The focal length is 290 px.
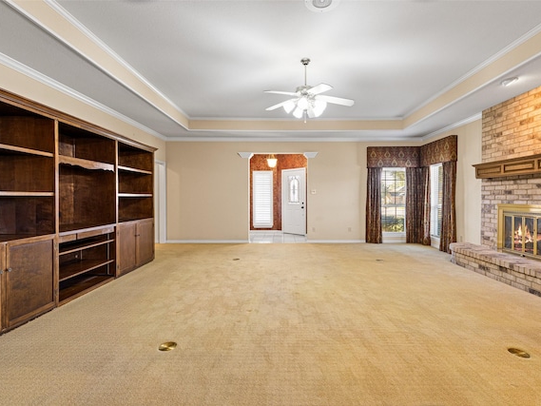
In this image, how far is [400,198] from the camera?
742cm

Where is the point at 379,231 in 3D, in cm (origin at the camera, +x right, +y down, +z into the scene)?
(276, 72, 716)

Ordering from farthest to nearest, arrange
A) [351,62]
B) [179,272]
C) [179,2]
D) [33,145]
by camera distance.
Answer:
[179,272] > [351,62] > [33,145] > [179,2]

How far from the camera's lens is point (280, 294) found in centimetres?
348

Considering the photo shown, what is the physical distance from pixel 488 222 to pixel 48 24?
6.37 metres

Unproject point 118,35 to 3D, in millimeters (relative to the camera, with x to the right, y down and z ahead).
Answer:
(-1608, -1777, 3162)

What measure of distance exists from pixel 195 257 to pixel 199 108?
291cm

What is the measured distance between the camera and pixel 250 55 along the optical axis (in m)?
3.56

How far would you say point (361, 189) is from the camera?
24.1 feet

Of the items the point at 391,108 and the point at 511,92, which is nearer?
the point at 511,92

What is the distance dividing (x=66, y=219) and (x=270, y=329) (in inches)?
133

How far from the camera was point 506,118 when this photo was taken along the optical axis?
14.3 ft

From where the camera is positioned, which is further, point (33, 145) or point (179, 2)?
point (33, 145)

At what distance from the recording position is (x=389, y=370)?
6.30 feet

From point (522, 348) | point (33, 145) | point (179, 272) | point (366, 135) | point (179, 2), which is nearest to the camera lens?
point (522, 348)

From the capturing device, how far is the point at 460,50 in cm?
335

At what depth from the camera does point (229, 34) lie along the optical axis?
122 inches

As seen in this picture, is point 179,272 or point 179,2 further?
point 179,272

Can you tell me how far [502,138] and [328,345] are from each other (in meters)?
4.47

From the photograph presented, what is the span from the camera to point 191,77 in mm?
4269

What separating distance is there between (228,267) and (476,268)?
12.8 ft

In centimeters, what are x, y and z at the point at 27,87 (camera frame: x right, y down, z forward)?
(-282, -134, 351)

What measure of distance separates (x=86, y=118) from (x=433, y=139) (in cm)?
696
